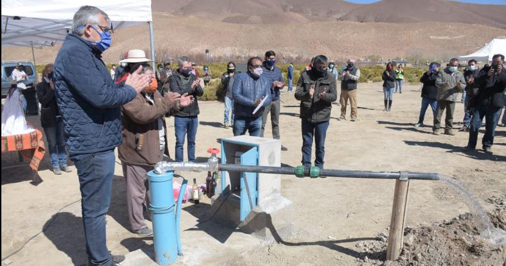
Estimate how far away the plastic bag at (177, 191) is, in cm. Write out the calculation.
Opposite edges: (175, 181), (175, 201)
Physical size ≈ 28.7 cm
Size in the image = 201 - 181 = 20 px
Focal length ≈ 370 px
Depth = focal length × physical size / size in the image = 370 × 28.7 / 20 = 531.0 cm
